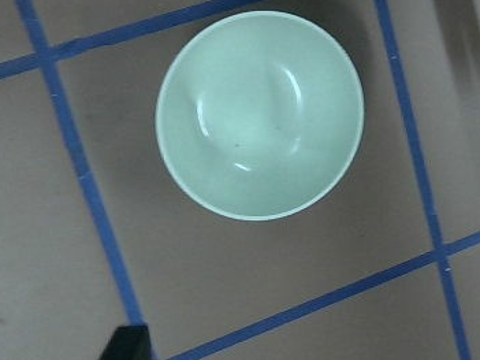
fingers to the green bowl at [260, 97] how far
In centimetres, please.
I'd put it at 30.2 centimetres.
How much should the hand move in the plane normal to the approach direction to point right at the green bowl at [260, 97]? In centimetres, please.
The gripper should go 3.6 centimetres to the left and 3.0 centimetres up.
